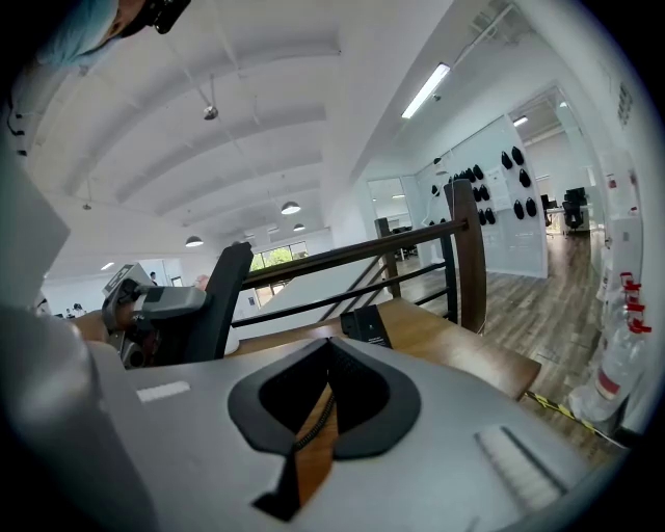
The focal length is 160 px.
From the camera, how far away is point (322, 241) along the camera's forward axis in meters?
6.427

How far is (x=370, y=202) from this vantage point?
137.58 inches

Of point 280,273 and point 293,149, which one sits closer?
point 280,273

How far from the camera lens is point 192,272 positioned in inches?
195.52

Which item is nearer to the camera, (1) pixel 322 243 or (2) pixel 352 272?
(2) pixel 352 272

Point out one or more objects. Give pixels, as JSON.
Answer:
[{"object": "coiled cord", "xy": [317, 428]}]

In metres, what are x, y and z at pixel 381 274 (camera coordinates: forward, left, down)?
(2.486, -0.838, 0.177)

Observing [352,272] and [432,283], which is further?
[432,283]

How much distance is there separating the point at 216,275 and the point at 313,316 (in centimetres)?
224.4

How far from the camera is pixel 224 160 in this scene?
9.888 feet

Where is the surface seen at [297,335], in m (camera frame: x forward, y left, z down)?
(0.648, 0.144, 0.313)

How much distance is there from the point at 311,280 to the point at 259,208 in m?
4.548

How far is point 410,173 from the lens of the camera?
3.506 meters

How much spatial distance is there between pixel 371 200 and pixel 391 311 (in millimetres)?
3403

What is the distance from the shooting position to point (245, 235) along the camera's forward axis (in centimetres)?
609.8

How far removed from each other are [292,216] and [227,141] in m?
3.794

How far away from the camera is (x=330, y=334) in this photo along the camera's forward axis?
587 mm

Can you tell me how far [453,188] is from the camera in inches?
35.01
